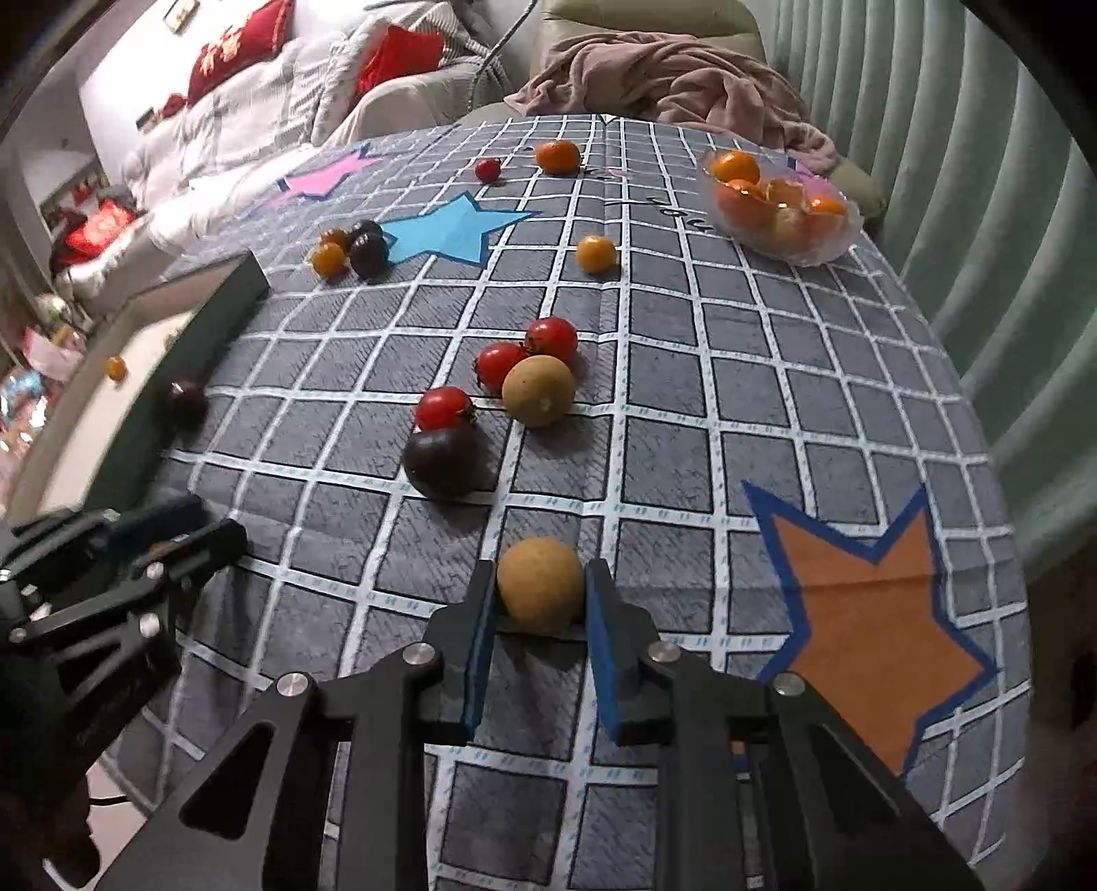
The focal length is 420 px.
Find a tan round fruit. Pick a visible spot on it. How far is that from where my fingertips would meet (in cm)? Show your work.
Where the fingertips would meet: at (541, 585), depth ≈ 12.9 cm
Tan round fruit: at (539, 574), depth ≈ 11.0 cm
Forward = object depth − fingertip depth = 11.0 − 12.9 = -1.9 cm
Right of the fingertips ≈ -0.1 cm
Down from the fingertips ≈ -0.9 cm
Distance = √(forward² + right² + down²) = √((-1.9)² + (-0.1)² + (-0.9)²) = 2.1 cm
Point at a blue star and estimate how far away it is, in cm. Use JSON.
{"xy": [454, 230], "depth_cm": 25.4}
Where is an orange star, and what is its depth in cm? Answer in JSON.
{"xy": [874, 641], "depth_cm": 10.6}
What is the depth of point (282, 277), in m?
0.249
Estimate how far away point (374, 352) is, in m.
0.190
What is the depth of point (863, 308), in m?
0.202
